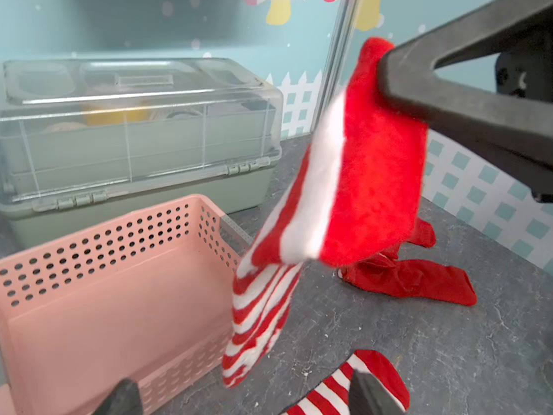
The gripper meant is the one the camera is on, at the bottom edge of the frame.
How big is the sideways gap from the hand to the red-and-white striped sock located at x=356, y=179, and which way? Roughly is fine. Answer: 32 millimetres right.
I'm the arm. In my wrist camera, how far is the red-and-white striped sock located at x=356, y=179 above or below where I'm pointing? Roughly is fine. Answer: 52 millimetres up.
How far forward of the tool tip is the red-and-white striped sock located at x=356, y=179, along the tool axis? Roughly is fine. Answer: ~28 millimetres.
